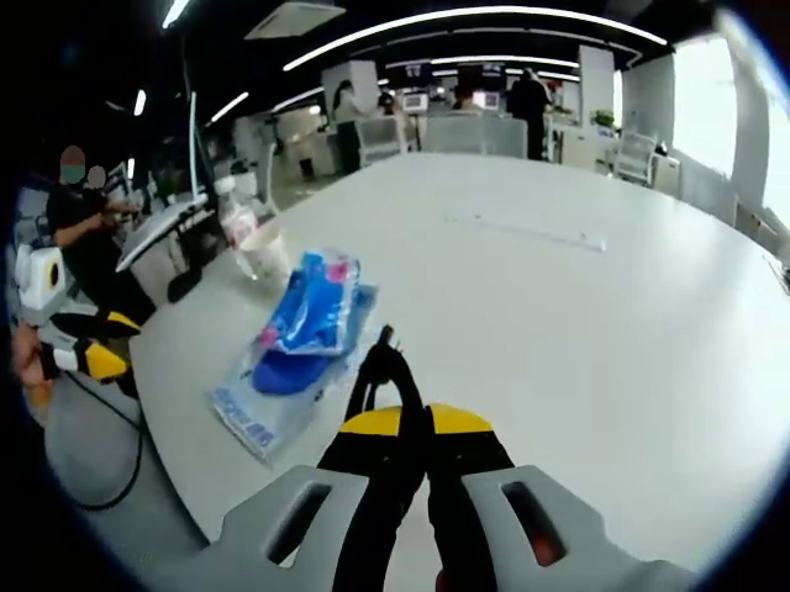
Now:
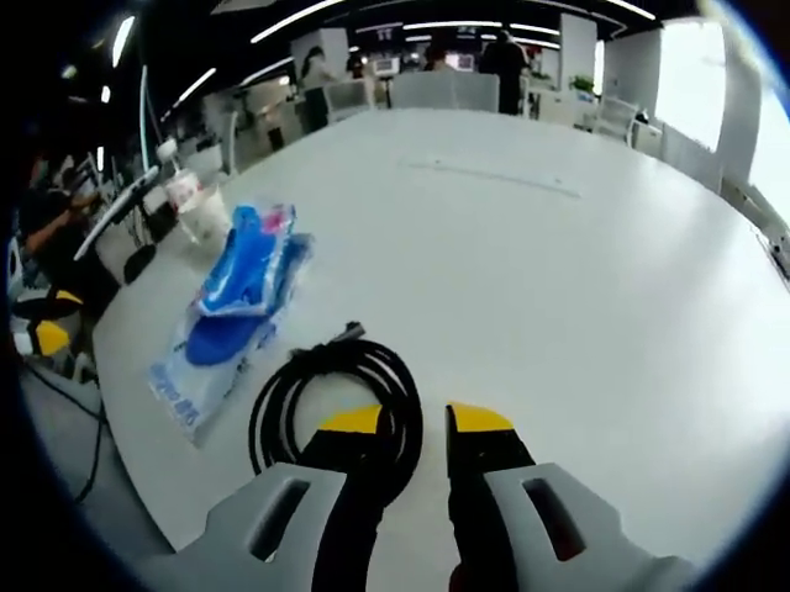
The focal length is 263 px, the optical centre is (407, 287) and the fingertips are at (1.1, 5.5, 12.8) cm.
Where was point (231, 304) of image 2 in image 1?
[307, 344]
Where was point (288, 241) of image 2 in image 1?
[356, 291]
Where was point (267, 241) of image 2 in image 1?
[335, 289]
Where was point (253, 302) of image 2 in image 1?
[328, 344]
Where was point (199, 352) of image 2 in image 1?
[268, 382]
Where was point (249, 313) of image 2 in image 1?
[325, 354]
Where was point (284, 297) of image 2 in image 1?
[356, 341]
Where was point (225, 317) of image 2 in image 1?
[300, 355]
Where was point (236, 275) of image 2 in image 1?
[309, 318]
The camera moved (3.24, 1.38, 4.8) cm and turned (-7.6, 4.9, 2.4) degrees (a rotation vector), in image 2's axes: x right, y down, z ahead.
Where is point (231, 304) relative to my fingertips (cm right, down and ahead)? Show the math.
In image 1: (307, 344)
Lens distortion: too large to triangulate
Depth ≈ 18.0 cm
Right of the camera ≈ -14.4 cm
Down from the camera ≈ 1.4 cm
From the fingertips = (right, down, depth) − fingertips = (-14.4, 1.4, 18.0) − (1.1, 5.5, 12.8) = (-15.5, -4.1, 5.2) cm
Between the fingers? no
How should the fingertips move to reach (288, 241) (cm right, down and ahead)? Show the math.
In image 1: (356, 291)
Lens distortion: too large to triangulate
Depth ≈ 22.8 cm
Right of the camera ≈ -11.3 cm
Down from the camera ≈ -4.4 cm
From the fingertips = (right, down, depth) − fingertips = (-11.3, -4.4, 22.8) − (1.1, 5.5, 12.8) = (-12.4, -9.9, 10.0) cm
Between the fingers? no
